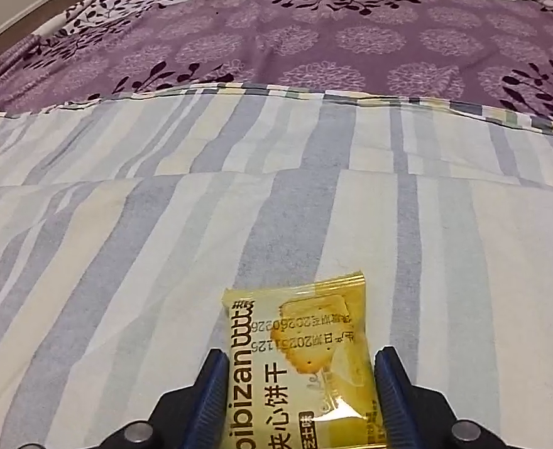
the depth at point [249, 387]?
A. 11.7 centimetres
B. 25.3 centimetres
A
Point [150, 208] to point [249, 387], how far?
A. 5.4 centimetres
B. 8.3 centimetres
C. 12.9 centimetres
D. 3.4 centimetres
C
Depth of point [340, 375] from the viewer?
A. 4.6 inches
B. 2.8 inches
A
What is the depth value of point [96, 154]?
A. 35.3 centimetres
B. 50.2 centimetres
A
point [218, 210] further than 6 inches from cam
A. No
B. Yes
B
